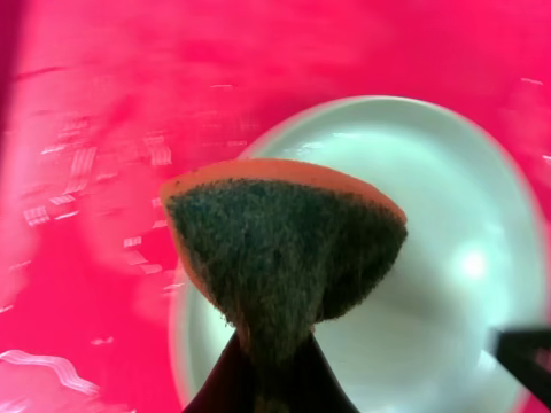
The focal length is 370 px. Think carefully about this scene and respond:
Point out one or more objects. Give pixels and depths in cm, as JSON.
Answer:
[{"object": "orange-and-dark sponge", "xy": [280, 248], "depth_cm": 7.9}]

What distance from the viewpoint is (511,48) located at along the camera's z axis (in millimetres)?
206

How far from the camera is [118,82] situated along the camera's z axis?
14.7 cm

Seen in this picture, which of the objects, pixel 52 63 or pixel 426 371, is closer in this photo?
pixel 52 63

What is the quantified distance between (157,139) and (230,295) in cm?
9.5

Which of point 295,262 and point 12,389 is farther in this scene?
point 12,389

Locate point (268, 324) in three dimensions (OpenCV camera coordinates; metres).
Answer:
(-0.002, 0.024, 0.076)

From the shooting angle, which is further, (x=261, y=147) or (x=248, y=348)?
(x=261, y=147)

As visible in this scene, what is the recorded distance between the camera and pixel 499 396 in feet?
0.639

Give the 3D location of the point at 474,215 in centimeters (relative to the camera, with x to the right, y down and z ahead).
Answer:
(10.4, 0.5, 19.5)

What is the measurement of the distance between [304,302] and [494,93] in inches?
7.40

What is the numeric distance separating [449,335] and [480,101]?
12.6cm

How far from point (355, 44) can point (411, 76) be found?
34 mm

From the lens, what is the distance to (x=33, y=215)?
139 millimetres

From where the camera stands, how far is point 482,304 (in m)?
0.198

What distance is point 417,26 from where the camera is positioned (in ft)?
0.616

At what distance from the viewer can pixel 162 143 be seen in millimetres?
153

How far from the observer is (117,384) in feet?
0.491
